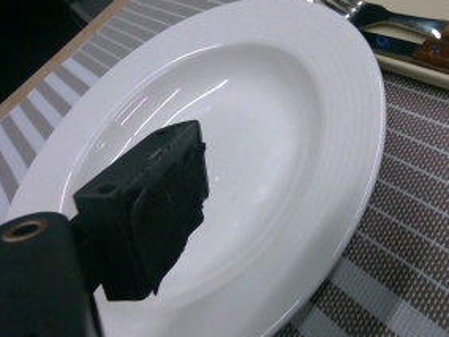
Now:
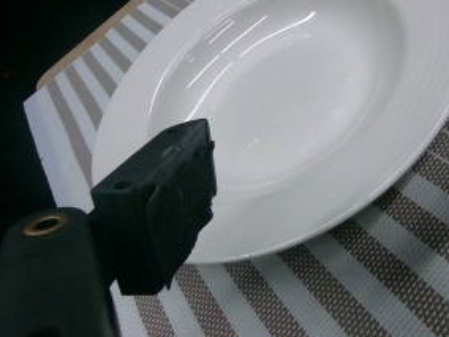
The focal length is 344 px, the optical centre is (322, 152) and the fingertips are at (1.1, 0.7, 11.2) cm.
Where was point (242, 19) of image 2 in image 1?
[156, 92]
